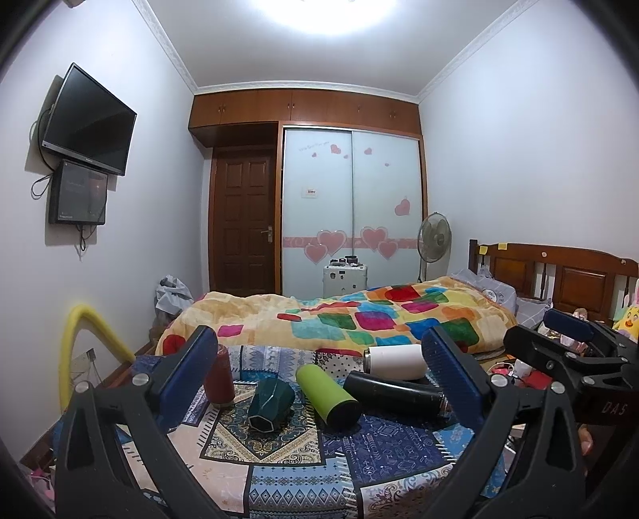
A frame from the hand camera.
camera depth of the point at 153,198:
160 cm.
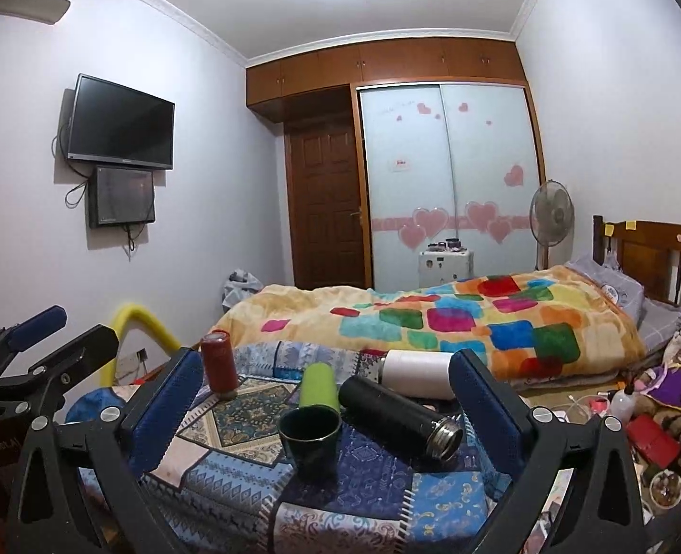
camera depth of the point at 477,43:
173 cm.
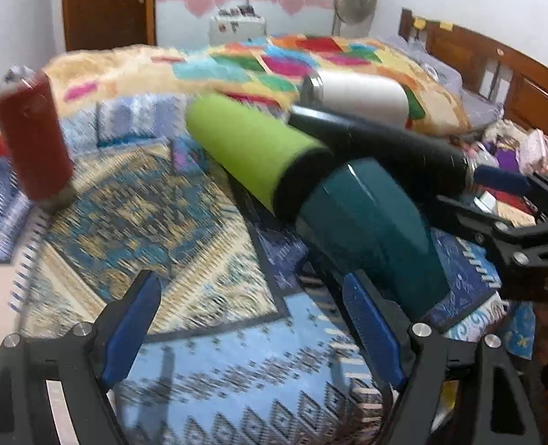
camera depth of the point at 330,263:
16 cm.
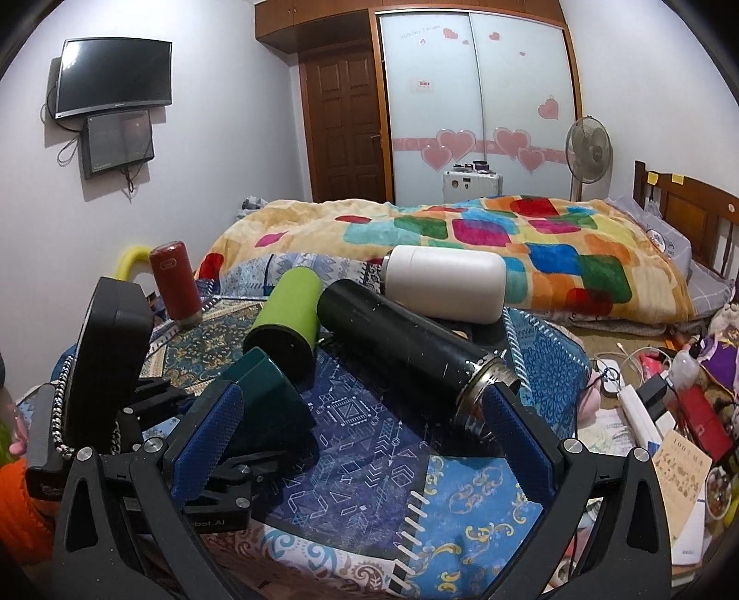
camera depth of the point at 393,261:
31 cm.
